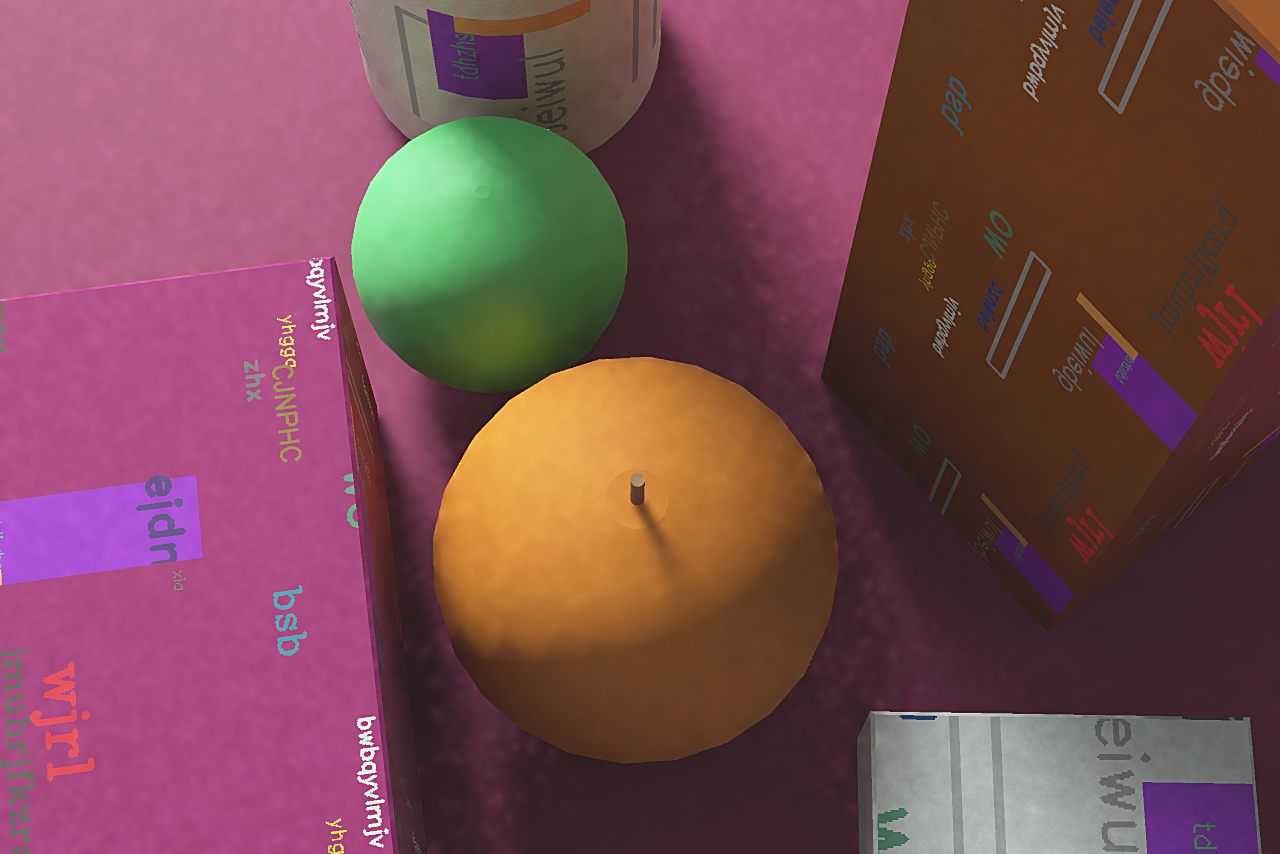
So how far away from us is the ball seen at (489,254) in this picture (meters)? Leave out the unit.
0.417

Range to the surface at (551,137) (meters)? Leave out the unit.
0.435

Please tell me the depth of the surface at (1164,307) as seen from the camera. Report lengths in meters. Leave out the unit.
0.318

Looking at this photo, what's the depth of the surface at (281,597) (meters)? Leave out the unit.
0.369

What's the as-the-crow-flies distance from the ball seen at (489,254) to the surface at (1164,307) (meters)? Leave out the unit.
0.146

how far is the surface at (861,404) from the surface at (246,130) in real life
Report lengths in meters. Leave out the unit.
0.153

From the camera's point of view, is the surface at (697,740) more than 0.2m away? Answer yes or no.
Yes

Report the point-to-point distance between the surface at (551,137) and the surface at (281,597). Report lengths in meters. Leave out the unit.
0.118

